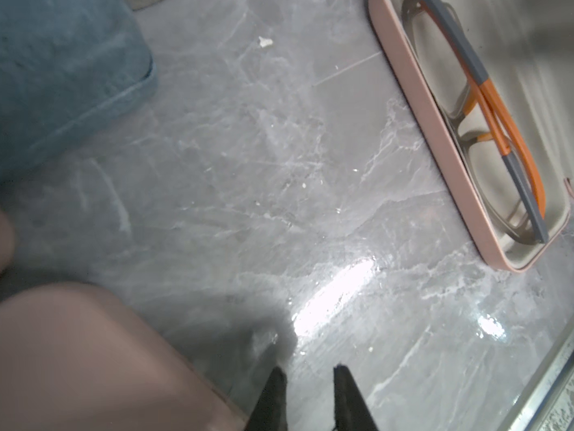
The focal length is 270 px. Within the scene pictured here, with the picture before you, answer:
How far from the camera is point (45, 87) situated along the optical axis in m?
0.078

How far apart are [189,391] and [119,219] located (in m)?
0.061

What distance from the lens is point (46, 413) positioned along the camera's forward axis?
2.86 inches

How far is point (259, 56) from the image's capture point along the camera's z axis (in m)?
0.124

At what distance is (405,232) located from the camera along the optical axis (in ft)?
0.444

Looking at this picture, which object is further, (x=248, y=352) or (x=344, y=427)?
(x=248, y=352)

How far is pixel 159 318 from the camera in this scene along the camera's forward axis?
0.347ft

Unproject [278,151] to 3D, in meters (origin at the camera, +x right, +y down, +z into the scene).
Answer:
(-0.003, -0.026, 0.123)

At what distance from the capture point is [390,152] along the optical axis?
0.448 ft

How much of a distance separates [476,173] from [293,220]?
11.1 centimetres

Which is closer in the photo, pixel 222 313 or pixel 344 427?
pixel 344 427

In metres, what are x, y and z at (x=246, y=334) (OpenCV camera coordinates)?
(-0.016, 0.046, 0.113)

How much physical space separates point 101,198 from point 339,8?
13.2 cm

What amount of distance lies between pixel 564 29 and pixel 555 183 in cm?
8.0

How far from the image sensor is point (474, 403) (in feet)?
0.454

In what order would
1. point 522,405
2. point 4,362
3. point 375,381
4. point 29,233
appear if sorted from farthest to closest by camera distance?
point 522,405 > point 375,381 > point 29,233 > point 4,362

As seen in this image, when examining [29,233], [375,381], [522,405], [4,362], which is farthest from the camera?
[522,405]

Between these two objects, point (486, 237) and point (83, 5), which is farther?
point (486, 237)

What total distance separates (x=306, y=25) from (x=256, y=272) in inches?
4.30

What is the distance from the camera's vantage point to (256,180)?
0.119 metres

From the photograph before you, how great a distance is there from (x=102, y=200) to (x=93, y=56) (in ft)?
0.148

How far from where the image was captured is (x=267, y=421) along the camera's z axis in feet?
0.226

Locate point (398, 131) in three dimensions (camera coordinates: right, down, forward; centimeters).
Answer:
(5.9, -4.1, 13.9)
